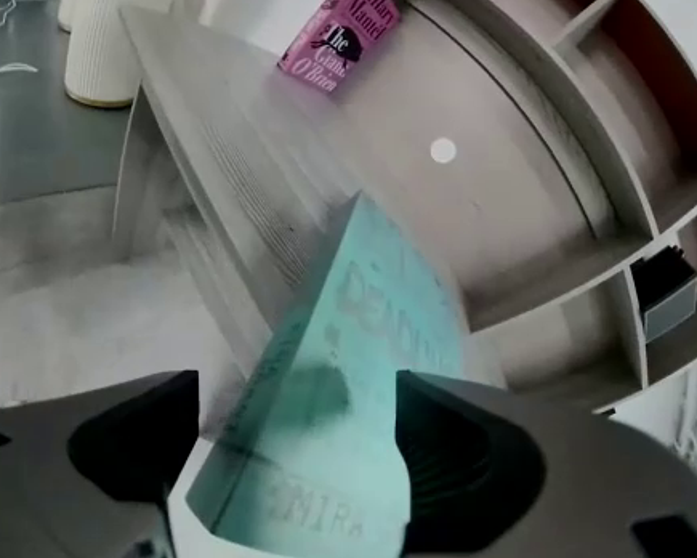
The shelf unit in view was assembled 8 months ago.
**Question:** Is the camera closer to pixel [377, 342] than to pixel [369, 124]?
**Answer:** yes

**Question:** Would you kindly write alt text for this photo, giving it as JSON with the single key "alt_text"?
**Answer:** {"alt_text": "Wrist-camera view of a gripper at a book, with another book and pale shelving behind it."}

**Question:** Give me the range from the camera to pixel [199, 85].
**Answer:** 16.7 centimeters

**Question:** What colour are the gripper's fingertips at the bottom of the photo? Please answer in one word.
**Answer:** Black

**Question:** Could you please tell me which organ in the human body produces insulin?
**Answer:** The pancreas

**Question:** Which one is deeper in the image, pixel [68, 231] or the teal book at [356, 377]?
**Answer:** pixel [68, 231]

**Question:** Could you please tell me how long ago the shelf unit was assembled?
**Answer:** The shelf unit was assembled 8 months ago.

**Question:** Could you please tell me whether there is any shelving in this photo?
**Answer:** Yes, there is shelving in the photo.

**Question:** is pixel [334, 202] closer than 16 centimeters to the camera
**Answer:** no

